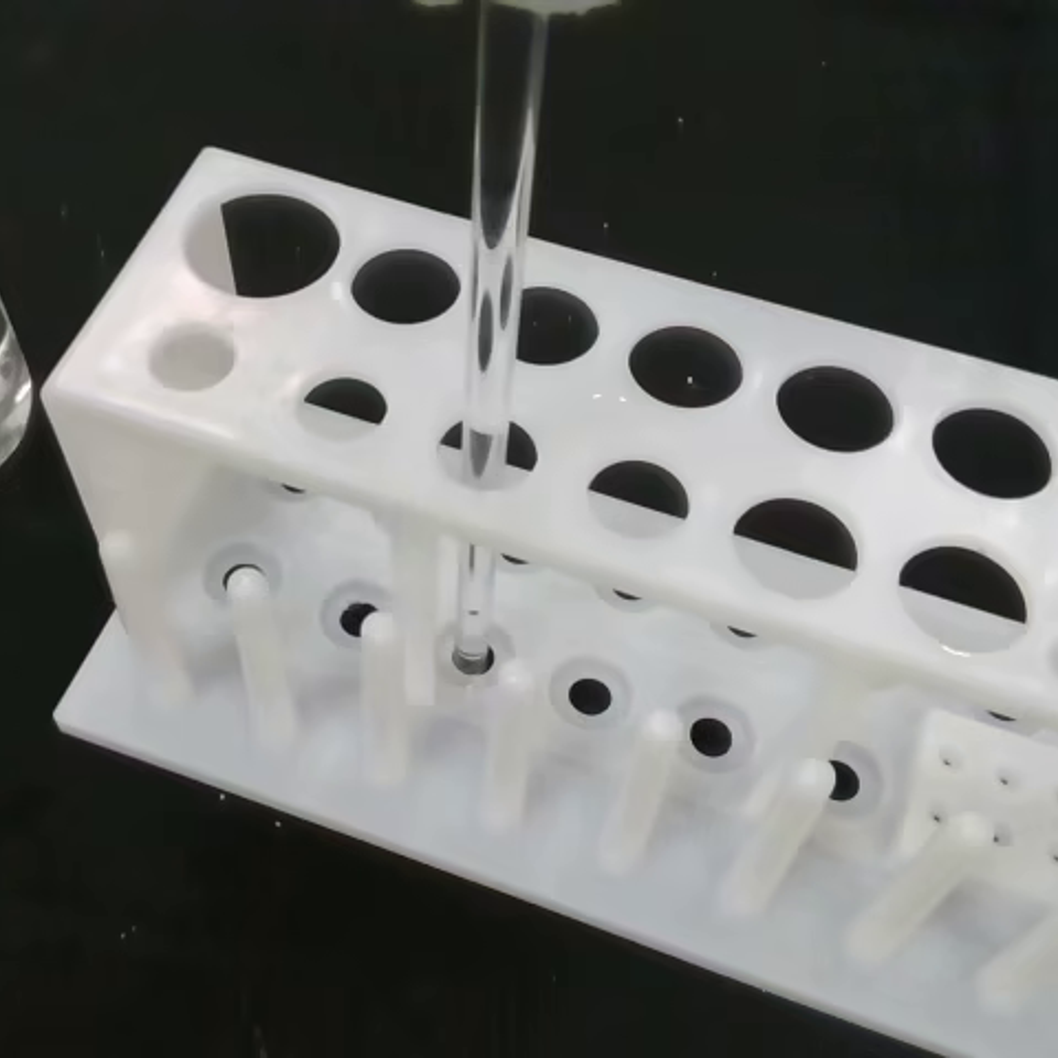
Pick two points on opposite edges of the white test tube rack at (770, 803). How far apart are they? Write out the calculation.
True size ~ 13.2 cm
Edges: (529, 900), (698, 286)
Size in pixels = sqrt((698 - 529)**2 + (900 - 286)**2) = 637 px
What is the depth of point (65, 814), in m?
0.296
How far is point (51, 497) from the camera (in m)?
0.339
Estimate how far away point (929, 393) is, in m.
0.250
